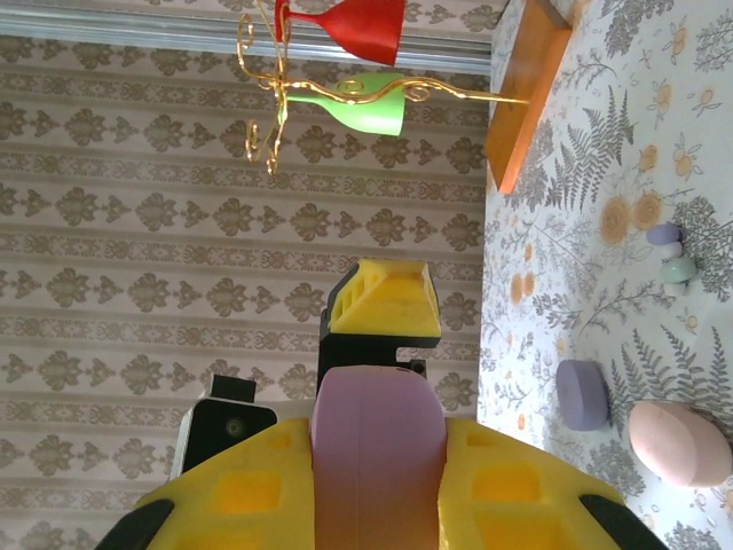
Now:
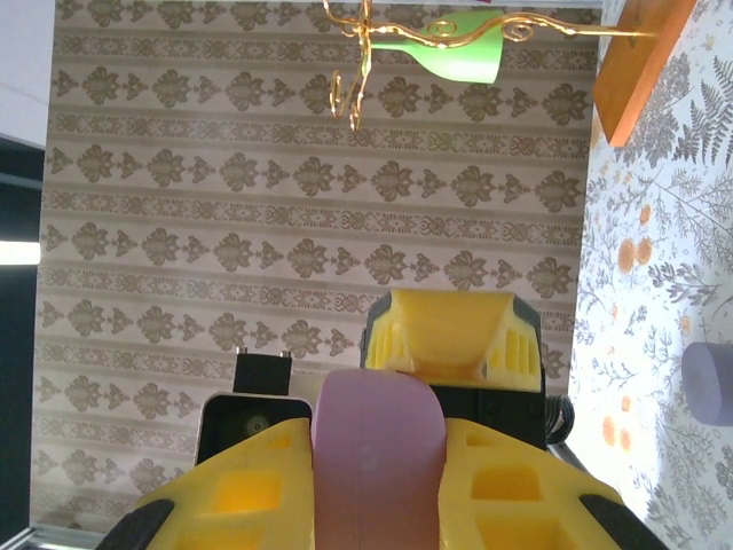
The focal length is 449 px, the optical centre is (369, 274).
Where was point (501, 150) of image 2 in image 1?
[410, 195]
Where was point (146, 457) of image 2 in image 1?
[41, 520]
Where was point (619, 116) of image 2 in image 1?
[504, 168]
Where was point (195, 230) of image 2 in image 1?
[107, 270]
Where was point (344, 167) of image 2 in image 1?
[263, 209]
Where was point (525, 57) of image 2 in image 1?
[429, 113]
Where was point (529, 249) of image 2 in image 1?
[439, 285]
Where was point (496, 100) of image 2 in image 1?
[405, 149]
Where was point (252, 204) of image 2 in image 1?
[170, 244]
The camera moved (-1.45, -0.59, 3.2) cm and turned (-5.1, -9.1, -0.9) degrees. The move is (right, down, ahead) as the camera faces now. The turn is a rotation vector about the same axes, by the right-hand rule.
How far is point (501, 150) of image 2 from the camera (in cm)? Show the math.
Same point in image 1: (410, 195)
Lens distortion: small
Without the rotation = (410, 195) rotated by (5.1, 9.1, 0.9) degrees = (487, 151)
Parallax in x = 487 - 501 = -14 px
Pixels from centre = 487 - 369 = 118 px
Depth = (focal length * move right - pixels from centre * move ahead) / parallax = (449 * (-1.45) - 118 * 3.2) / (-14) = (-651.05 - 377.6) / (-14) = -1028.65 / (-14) = 73.5 cm
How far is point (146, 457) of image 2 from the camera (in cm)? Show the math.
Same point in image 1: (41, 520)
Lens distortion: small
Without the rotation = (41, 520) rotated by (5.1, 9.1, 0.9) degrees = (147, 447)
Parallax in y = 447 - 457 = -10 px
Pixels from centre = 447 - 274 = 173 px
Depth = (focal length * move down - pixels from centre * move ahead) / parallax = (449 * (-0.59) - 173 * 3.2) / (-10) = (-264.91 - 553.6) / (-10) = -818.51 / (-10) = 81.9 cm
